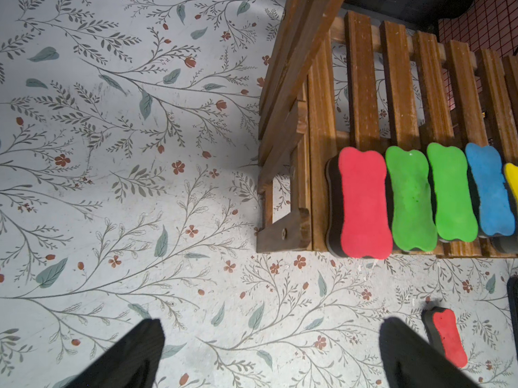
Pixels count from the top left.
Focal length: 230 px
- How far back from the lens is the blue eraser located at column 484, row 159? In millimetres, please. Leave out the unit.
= 184
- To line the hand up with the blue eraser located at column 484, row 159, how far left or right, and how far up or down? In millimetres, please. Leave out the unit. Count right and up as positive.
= 173, 31
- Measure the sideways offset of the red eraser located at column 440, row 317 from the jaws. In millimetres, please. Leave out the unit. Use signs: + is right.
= 235
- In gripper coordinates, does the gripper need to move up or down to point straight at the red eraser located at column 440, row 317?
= down
